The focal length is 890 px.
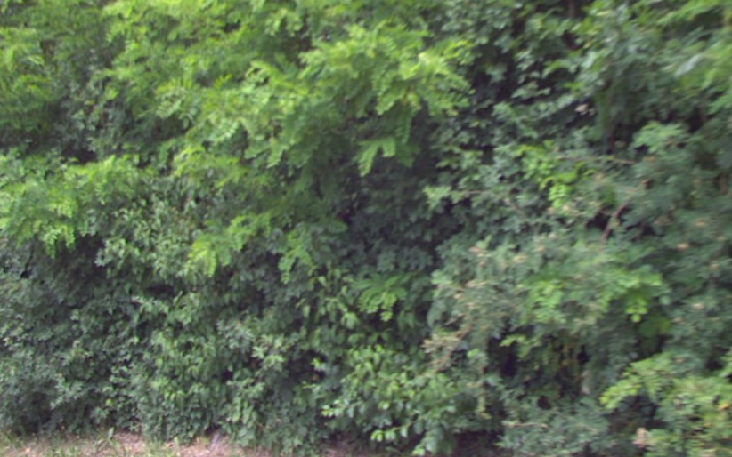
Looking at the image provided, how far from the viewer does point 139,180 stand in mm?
5751

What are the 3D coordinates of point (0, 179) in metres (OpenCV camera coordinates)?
(-2.66, -0.35, 6.28)

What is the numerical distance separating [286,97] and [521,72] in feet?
3.68

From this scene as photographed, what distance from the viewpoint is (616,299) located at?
3.52 m

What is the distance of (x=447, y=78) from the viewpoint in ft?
13.8

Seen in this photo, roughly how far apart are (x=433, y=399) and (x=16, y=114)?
13.2 ft

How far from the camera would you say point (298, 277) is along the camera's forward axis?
188 inches

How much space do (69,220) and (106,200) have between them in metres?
0.39

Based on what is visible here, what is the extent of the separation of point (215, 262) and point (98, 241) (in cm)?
133

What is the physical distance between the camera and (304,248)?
15.8 ft

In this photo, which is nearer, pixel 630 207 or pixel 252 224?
pixel 630 207

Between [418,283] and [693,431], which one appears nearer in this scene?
[693,431]

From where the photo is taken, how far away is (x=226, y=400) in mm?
5692

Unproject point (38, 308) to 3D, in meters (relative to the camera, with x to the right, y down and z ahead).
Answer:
(-2.35, 0.55, 6.14)

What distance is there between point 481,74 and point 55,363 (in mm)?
3948

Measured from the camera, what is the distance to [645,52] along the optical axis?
3656 millimetres

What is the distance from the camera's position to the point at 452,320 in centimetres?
455

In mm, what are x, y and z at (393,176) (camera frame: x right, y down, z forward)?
(136, -266, 4851)

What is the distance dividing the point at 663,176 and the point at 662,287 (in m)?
0.55

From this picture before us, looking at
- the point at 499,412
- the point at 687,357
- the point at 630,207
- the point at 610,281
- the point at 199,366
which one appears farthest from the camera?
the point at 199,366

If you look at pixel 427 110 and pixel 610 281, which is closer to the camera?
pixel 610 281

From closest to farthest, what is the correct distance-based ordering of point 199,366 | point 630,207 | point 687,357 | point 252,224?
point 687,357
point 630,207
point 252,224
point 199,366

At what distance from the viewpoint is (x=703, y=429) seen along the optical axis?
3.89 metres
